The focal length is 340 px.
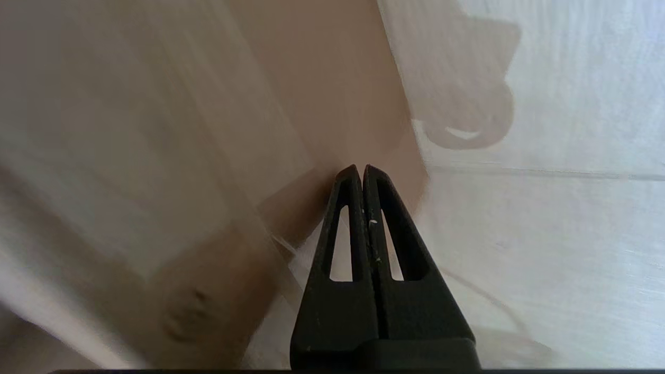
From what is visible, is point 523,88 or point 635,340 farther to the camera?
point 635,340

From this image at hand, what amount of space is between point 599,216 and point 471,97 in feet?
0.32

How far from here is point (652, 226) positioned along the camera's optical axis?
17.1 centimetres

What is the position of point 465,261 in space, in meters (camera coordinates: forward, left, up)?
(0.256, -0.100, -0.056)

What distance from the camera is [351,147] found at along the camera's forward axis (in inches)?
5.60

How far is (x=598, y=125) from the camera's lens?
5.78 inches

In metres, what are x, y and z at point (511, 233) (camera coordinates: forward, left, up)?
(0.215, -0.114, -0.030)

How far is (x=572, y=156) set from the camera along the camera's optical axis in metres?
0.16

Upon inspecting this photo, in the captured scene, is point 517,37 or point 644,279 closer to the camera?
point 517,37

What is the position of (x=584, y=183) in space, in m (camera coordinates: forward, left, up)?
(0.169, -0.126, 0.002)

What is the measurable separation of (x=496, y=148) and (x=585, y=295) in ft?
0.45

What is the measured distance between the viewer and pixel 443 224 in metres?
0.24

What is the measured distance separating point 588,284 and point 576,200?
0.256 ft

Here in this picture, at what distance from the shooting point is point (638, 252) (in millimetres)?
185

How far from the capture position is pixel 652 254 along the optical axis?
182mm

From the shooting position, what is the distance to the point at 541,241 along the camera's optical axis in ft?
0.69

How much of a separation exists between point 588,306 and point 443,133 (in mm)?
171

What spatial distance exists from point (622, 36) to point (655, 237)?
0.12 metres

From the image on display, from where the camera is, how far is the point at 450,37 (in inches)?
5.77

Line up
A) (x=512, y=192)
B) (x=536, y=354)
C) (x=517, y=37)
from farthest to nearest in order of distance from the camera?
1. (x=536, y=354)
2. (x=512, y=192)
3. (x=517, y=37)

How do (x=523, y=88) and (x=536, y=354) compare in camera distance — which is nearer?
(x=523, y=88)

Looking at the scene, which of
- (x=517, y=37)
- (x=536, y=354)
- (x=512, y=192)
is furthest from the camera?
(x=536, y=354)

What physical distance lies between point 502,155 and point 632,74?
0.06 meters
